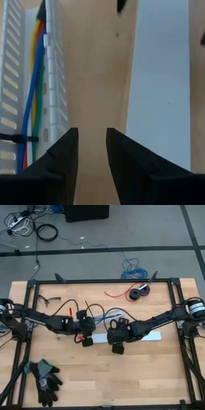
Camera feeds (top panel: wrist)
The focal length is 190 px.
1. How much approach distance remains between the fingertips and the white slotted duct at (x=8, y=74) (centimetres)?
9.4 centimetres
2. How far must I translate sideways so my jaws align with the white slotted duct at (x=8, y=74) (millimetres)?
Left 83 millimetres
